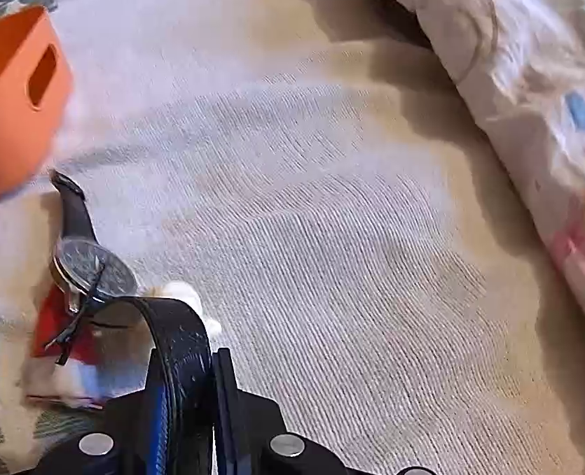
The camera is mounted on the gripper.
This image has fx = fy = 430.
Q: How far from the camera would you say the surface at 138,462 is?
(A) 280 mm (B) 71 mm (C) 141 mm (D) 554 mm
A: B
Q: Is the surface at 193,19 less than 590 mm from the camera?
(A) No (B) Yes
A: B
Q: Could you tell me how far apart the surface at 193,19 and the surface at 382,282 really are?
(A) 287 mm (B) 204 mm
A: A
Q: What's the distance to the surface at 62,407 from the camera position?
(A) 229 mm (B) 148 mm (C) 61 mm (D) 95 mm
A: B
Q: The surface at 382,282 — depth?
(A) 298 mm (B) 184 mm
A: B
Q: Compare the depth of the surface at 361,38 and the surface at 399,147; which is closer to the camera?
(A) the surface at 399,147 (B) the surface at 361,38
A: A
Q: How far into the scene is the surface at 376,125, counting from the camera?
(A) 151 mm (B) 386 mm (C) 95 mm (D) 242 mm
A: D
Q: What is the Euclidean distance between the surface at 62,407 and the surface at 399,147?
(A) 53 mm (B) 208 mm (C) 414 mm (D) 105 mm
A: B
